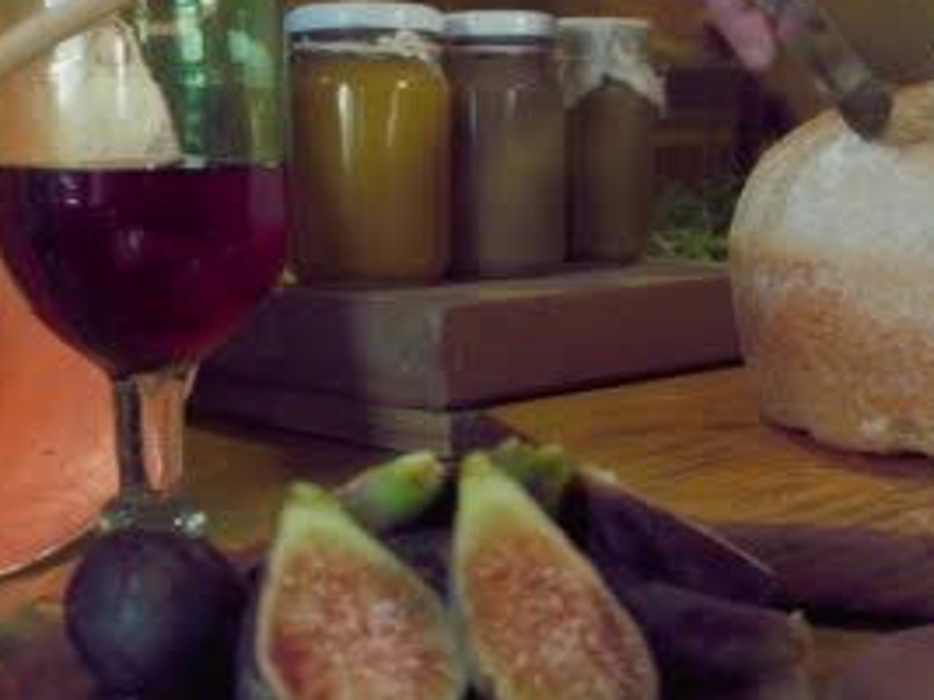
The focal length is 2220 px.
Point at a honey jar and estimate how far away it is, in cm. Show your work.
Pixel: (369, 145)
Opposite edges: (365, 1), (372, 281)
Apparent size = sqrt((372 - 365)**2 + (281 - 1)**2) = 280 px
Real size ~ 11.8 cm
Distance from the camera = focal length * real size / apparent size = 2220 * 11.8 / 280 = 93.6 cm
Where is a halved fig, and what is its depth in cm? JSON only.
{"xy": [543, 628], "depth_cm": 48.4}
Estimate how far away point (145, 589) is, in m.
0.494
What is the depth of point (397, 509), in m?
0.547
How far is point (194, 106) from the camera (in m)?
0.690
